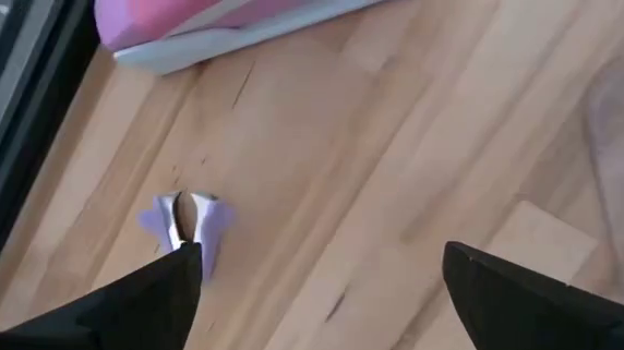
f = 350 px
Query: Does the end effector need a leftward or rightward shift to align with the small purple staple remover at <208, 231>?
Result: Left
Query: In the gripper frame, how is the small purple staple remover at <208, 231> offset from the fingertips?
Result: 0.057 meters to the left, 0.026 meters down and 0.077 meters forward
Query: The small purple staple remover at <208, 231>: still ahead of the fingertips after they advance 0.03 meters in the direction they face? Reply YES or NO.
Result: YES
